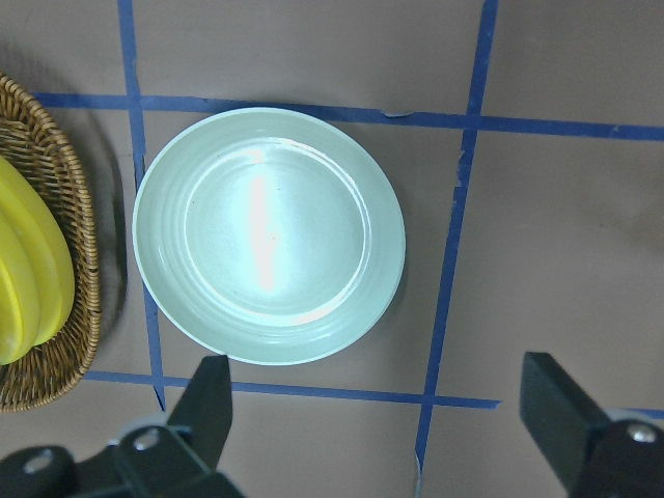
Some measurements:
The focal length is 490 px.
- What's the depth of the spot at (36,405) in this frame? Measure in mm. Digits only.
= 392
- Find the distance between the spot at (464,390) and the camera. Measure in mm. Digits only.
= 419
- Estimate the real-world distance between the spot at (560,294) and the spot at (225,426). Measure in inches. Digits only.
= 12.6
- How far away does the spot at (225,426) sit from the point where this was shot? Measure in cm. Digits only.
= 13.7
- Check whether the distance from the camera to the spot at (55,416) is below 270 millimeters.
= nope
